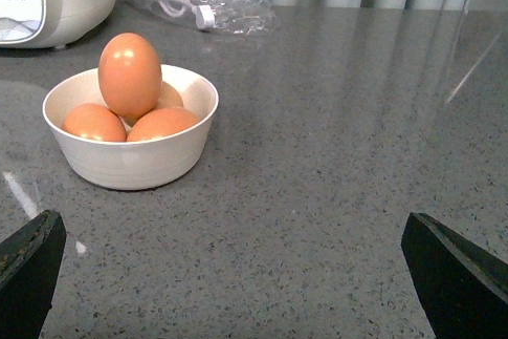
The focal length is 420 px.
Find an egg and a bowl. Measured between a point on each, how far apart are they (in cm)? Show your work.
Egg: at (130, 66), depth ~ 26.3 cm
Bowl: at (144, 164), depth ~ 25.2 cm
Offset in the image plane ~ 6.1 cm
Depth offset = 26.3 - 25.2 = 1.1 cm
Distance = sqrt(offset in the image plane**2 + depth offset**2) = sqrt(6.1**2 + 1.1**2) = 6.2 cm
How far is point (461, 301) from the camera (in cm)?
8.1
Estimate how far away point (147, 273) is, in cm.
21.7
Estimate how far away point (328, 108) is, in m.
0.376
